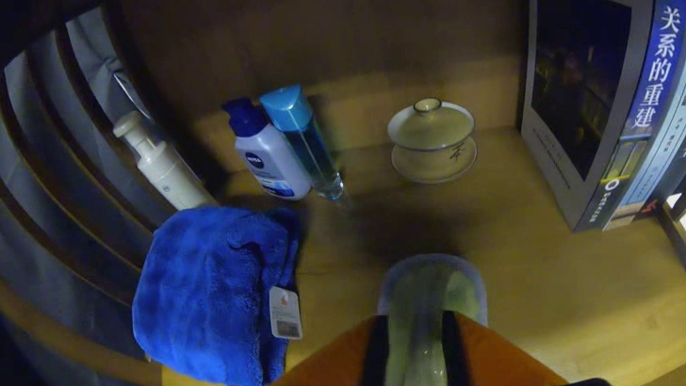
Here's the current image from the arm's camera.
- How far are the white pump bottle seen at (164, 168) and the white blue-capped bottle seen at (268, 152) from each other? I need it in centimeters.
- 13.0 cm.
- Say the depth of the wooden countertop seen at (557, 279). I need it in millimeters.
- 200 mm.
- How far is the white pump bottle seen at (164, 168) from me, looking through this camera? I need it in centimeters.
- 30.5 cm.
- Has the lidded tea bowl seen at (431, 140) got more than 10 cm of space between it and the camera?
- Yes.
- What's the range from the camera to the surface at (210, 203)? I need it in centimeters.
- 37.4 cm.
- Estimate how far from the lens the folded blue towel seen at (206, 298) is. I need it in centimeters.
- 21.6 cm.
